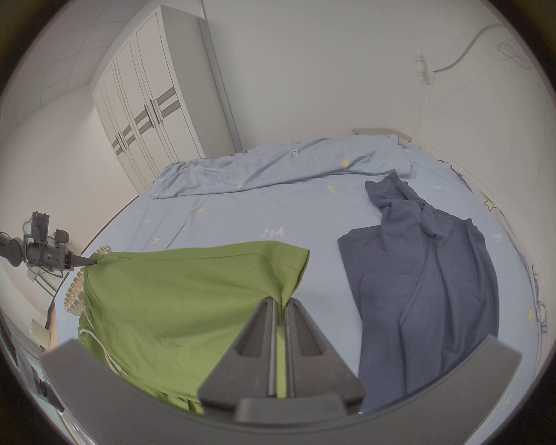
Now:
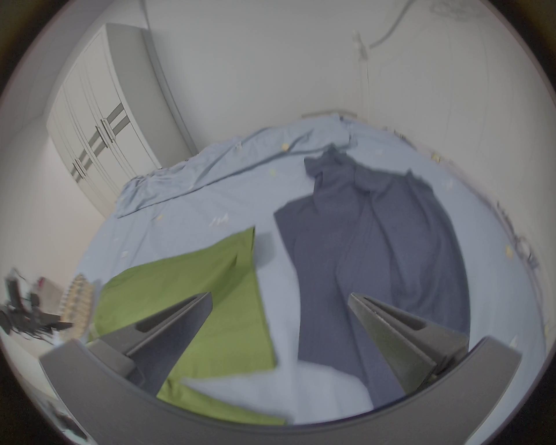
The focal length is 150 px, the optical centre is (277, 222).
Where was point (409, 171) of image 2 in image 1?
[469, 220]
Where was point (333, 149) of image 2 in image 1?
[395, 177]
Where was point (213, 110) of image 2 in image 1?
[264, 109]
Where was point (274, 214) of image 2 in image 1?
[338, 241]
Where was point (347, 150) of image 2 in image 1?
[407, 180]
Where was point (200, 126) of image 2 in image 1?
[249, 124]
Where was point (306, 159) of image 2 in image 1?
[367, 182]
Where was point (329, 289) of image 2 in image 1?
[391, 337]
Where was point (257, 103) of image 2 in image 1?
[309, 110]
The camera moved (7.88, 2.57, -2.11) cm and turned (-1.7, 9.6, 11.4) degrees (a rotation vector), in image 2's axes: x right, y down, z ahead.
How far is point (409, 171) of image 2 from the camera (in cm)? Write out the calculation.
In image 1: (469, 220)
Lens distortion: too large to triangulate
Estimated depth ≈ 27.8 cm
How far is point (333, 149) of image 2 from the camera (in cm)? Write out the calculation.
In image 1: (395, 177)
Lens distortion: too large to triangulate
Estimated depth ≈ 46.0 cm
